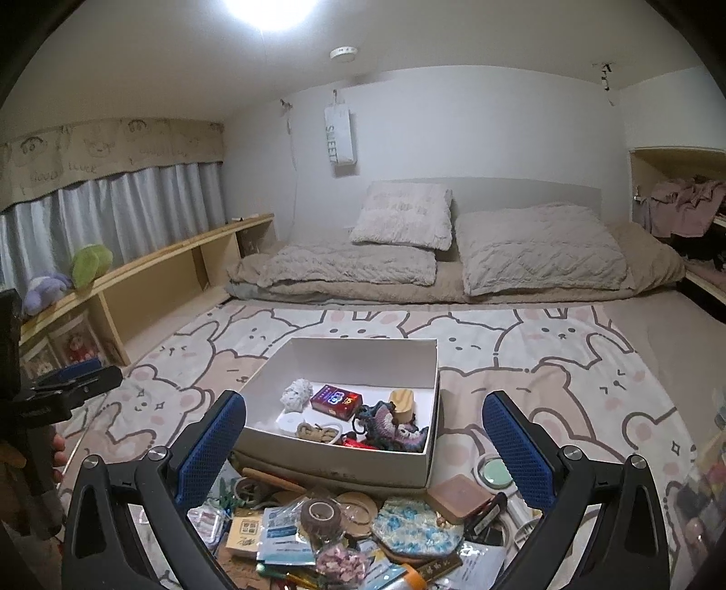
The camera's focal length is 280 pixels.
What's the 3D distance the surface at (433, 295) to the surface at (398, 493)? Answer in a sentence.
Going straight from the surface at (433, 295) to the surface at (398, 493) covers 27.5 in.
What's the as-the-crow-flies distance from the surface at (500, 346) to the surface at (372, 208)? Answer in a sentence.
Measured in 3D, the distance from the surface at (500, 346) to the surface at (372, 208) is 29.4 in.
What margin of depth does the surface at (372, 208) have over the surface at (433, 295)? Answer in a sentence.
The depth gap between the surface at (433, 295) and the farther surface at (372, 208) is 6.8 in.
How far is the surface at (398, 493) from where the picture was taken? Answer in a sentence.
In camera coordinates, the surface at (398, 493) has a depth of 12.0 in.
